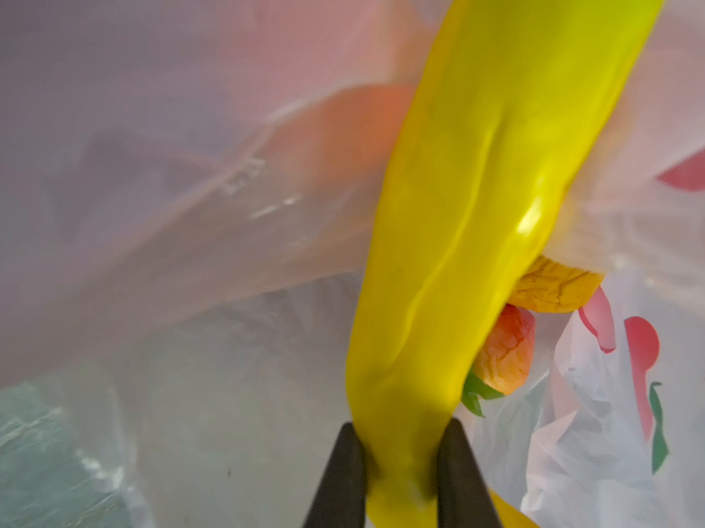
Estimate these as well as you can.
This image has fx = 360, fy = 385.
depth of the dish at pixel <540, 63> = not found
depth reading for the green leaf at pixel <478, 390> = 0.168 m
